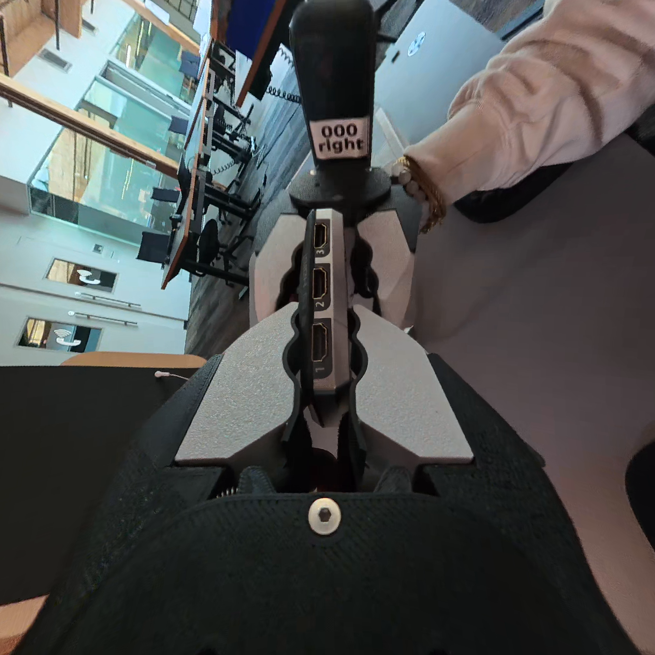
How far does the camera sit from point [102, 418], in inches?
16.6 inches.

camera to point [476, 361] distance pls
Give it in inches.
11.6 inches.

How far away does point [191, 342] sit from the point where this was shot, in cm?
445.5 centimeters.

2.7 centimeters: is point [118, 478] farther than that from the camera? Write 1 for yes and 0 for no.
1

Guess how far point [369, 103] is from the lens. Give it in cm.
16.7 centimeters.

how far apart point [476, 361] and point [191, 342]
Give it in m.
4.787 meters.

